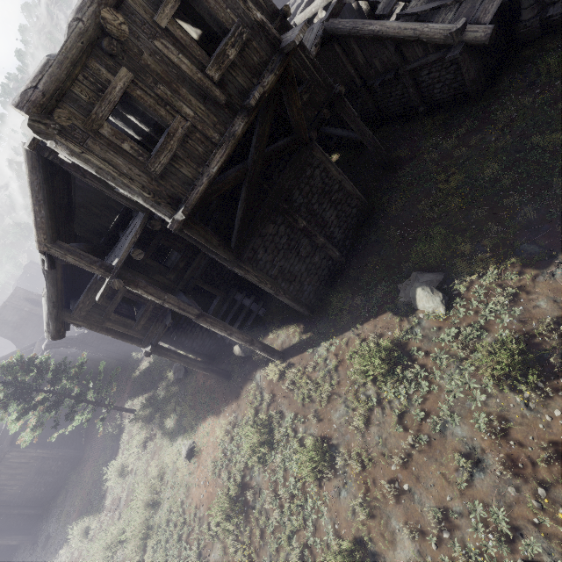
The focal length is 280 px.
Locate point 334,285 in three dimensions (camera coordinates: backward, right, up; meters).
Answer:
(-11.80, 2.23, -0.20)

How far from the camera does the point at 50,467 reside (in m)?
21.0

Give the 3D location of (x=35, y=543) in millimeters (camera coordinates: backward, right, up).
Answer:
(-19906, -17387, -18569)

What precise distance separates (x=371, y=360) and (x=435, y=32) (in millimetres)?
11933

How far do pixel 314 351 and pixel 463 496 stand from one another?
19.4 ft

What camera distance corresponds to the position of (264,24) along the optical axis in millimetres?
6117

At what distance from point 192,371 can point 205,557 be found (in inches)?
335

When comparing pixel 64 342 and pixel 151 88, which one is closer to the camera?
pixel 151 88

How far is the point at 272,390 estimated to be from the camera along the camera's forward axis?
11.6 meters

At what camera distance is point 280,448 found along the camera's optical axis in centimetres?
990

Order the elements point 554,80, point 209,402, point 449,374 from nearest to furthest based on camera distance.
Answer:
point 449,374
point 554,80
point 209,402

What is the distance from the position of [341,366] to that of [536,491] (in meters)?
5.30

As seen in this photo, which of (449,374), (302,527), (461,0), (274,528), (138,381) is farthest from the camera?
(138,381)

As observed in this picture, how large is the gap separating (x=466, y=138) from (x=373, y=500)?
12.4 m

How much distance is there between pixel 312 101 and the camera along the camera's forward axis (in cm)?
975

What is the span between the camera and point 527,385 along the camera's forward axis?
5996mm

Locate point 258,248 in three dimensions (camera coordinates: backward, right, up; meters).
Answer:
(-9.92, -0.79, 1.13)

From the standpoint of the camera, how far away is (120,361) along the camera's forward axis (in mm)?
25656

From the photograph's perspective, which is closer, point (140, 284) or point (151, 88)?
point (151, 88)

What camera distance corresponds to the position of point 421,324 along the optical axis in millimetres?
8250

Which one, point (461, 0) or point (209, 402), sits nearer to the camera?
point (461, 0)

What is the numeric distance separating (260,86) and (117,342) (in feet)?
84.1

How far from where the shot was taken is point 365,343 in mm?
9297
